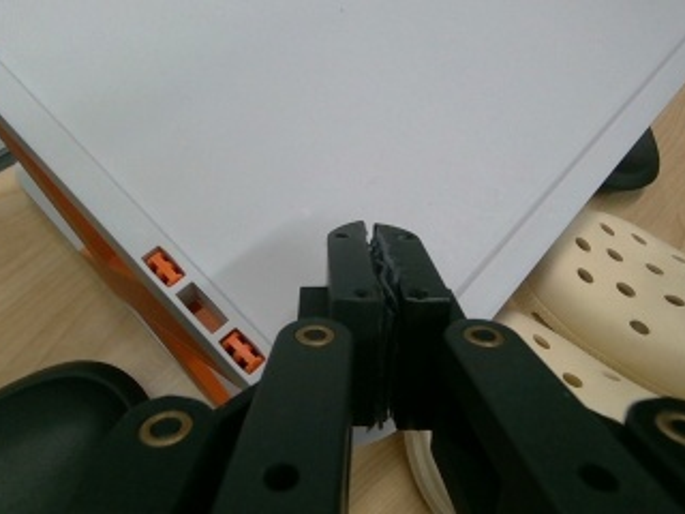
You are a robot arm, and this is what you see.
depth of the point at <22, 437> (centimeters) ... 20.3
depth of the point at <328, 388> (centimeters) ... 6.0
depth of the point at <551, 200> (centimeters) ... 13.3
depth of the point at <553, 320> (centimeters) ... 25.9
depth of the point at <290, 315> (centimeters) ... 9.6
depth of the point at <345, 56> (centimeters) ... 14.6
estimated depth of the point at <311, 405> (centimeters) ... 5.7
